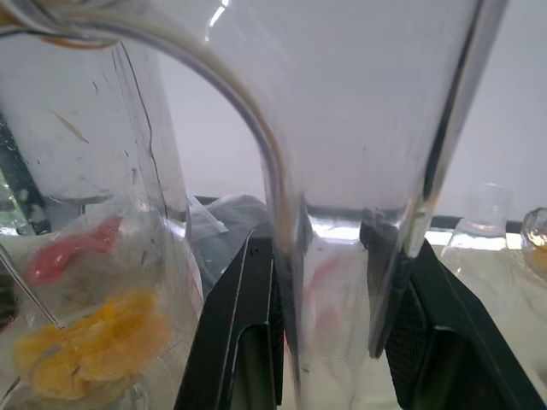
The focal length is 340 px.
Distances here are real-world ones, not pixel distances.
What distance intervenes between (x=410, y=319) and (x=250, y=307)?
0.031 meters

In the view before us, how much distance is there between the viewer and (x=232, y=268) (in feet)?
0.227

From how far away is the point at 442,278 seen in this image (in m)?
0.066

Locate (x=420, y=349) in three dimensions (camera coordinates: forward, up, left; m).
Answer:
(0.061, -0.026, -0.027)

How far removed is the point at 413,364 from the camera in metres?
0.064

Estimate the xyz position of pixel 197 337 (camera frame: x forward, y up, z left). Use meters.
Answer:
(0.058, -0.023, 0.013)

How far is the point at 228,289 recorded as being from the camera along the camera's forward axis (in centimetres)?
6.5

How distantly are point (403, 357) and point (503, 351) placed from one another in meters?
0.018

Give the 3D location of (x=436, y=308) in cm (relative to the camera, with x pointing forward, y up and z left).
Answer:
(6.1, -1.9, -3.0)

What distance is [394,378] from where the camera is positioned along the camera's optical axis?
0.072 m

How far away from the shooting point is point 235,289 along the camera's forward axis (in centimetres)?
6.5

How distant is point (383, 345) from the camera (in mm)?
75

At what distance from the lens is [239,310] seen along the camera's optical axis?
6.2 centimetres

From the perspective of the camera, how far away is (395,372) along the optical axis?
0.071 meters
